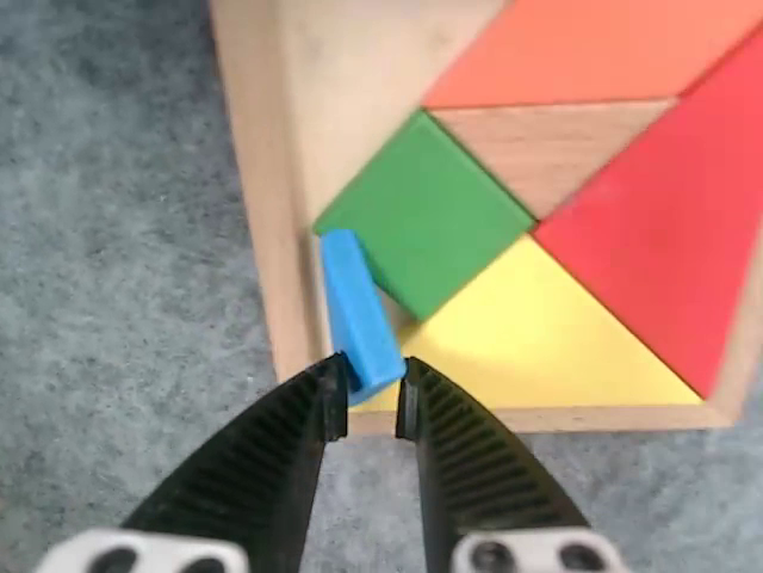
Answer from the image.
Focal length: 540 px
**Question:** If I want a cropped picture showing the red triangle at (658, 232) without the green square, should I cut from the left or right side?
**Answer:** Left

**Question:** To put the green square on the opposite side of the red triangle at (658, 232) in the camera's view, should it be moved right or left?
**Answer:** Right

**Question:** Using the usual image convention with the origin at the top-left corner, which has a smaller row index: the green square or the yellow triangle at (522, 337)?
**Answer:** The green square

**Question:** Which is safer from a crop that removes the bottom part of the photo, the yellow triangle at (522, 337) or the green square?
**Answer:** The green square

